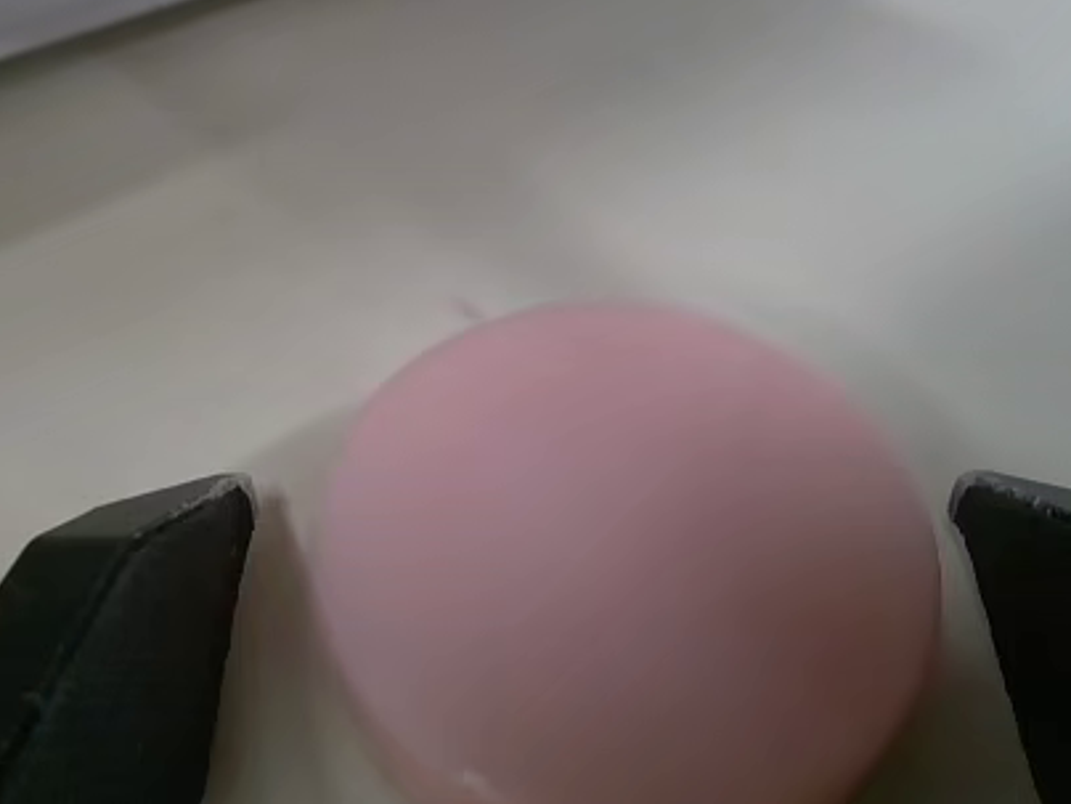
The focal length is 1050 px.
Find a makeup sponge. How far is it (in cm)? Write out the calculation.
Location: (632, 587)
Opposite edges: (364, 717), (893, 452)
Apparent size = √((893 - 364)² + (717 - 452)²) = 592 px
Physical size ≈ 4.8 cm
Distance from the camera = focal length × physical size / apparent size = 1050 × 4.8 / 592 = 8.5 cm
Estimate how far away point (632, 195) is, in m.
0.131
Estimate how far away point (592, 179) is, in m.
0.132
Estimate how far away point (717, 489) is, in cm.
8.8
